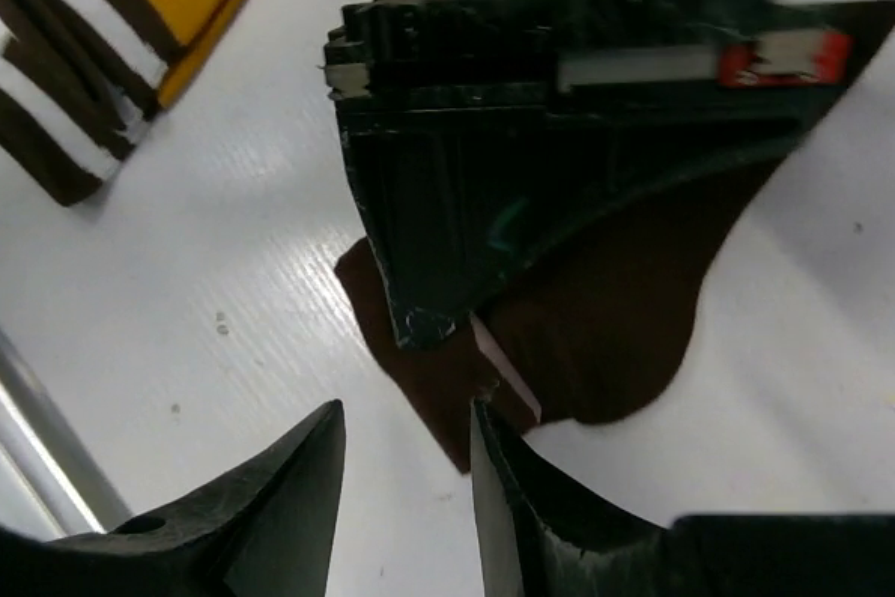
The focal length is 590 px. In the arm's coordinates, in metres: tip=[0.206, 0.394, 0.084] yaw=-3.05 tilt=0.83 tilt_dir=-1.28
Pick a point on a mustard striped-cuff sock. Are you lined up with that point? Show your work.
Mustard striped-cuff sock: at (94, 57)
Spot straight below the gripper: (452, 383)
Gap right in the picture ≈ -0.135 m
Gap up in the picture ≈ 0.121 m
Picture right, in the arm's axes = (cos(yaw), sin(yaw)) = (cos(-3.05), sin(-3.05)) = (-0.996, -0.091)
Picture up, in the arm's axes = (-sin(yaw), cos(yaw)) = (0.091, -0.996)
Move = gap right * picture right + gap up * picture up = -0.135 * (-0.996, -0.091) + 0.121 * (0.091, -0.996) = (0.145, -0.108) m
New position = tip + move = (0.206, 0.394) + (0.145, -0.108) = (0.351, 0.286) m
Length of the move = sqrt(0.145^2 + (-0.108)^2) = 0.181 m
Lined up (within 0.02 m)? 0.181 >= 0.02, so no
